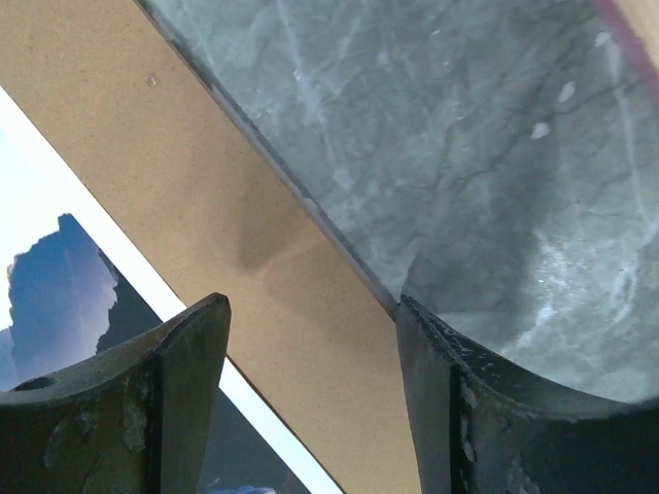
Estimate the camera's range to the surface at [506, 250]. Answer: approx. 0.132 m
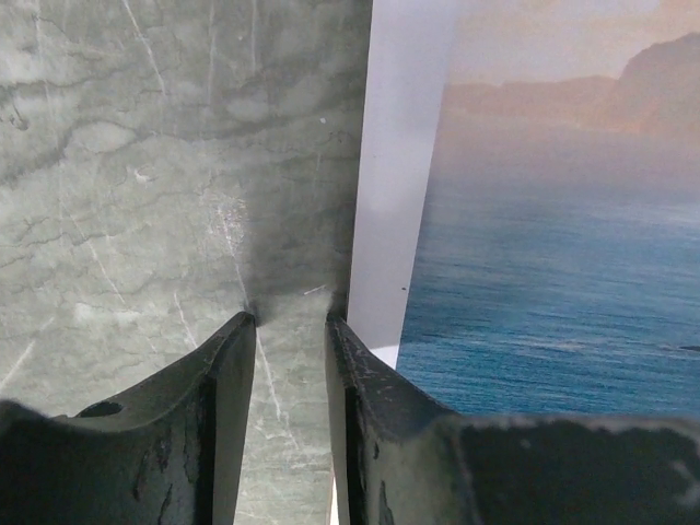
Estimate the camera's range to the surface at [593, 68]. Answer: approx. 0.107 m
